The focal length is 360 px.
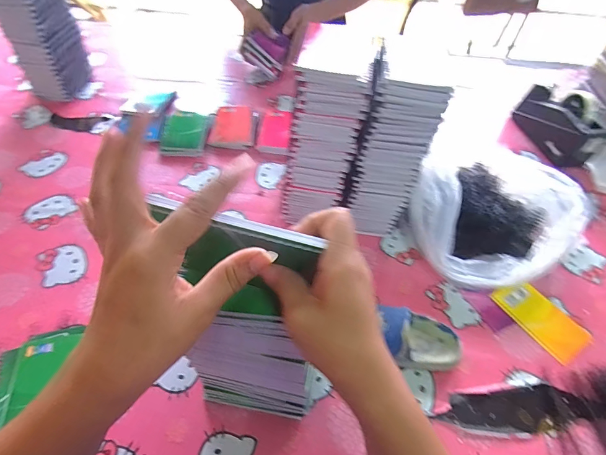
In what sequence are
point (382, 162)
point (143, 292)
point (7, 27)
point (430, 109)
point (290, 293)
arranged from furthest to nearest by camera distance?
point (7, 27), point (382, 162), point (430, 109), point (290, 293), point (143, 292)

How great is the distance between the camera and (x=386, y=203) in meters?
0.610

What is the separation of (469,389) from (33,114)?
1.009 m

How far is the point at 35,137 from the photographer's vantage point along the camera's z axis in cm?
76.0

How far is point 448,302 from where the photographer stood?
59.1cm

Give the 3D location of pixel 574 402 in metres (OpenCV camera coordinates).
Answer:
(0.365, 0.237, 0.505)

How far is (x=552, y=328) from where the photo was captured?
575 millimetres

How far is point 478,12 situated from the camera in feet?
5.158

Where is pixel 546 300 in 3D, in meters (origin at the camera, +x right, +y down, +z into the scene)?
(0.388, 0.117, 0.603)

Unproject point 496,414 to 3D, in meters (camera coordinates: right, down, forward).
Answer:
(0.255, 0.248, 0.489)

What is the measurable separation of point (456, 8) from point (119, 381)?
6.065ft

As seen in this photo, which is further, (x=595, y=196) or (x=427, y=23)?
(x=427, y=23)

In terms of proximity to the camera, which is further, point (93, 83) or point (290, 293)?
point (93, 83)

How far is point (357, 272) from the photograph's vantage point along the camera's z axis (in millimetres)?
231

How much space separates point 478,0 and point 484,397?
1604 mm

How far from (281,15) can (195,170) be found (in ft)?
2.248

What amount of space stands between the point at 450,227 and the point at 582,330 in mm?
251

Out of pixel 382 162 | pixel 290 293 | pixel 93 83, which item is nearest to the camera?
pixel 290 293

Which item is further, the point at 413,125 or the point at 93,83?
the point at 93,83

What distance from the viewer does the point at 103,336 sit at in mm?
187

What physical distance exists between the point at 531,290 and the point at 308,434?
0.429m

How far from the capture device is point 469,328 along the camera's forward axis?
22.20 inches

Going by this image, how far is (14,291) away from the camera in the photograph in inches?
21.04
